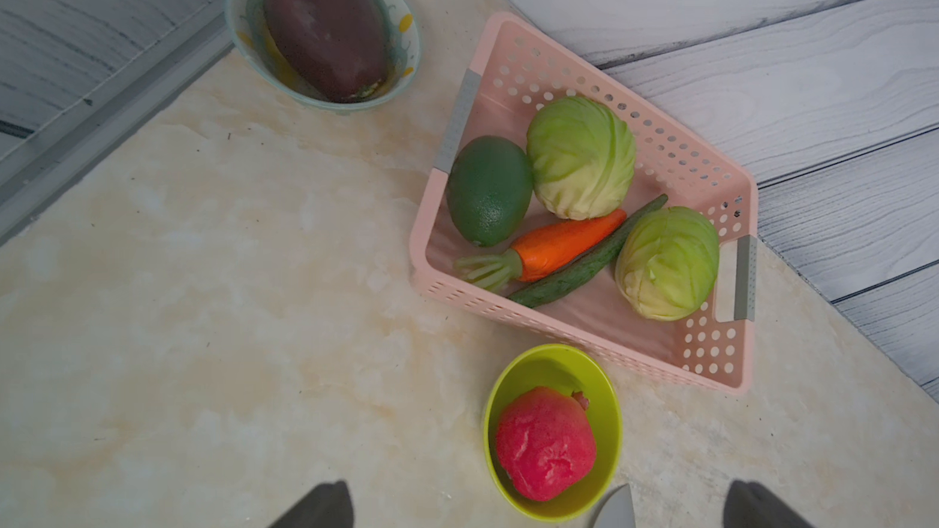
**Would recording the width of the red pomegranate located at (546, 445) in place of the width of the basket located at (522, 71) overestimate or underestimate the true width of the basket located at (522, 71)?
(1) overestimate
(2) underestimate**
2

**Suppose the basket located at (522, 71) and the red pomegranate located at (546, 445) traded containers that were each made to measure. Which would end up not fitting, the red pomegranate located at (546, 445) or the basket located at (522, 71)?
(1) the red pomegranate
(2) the basket**
2

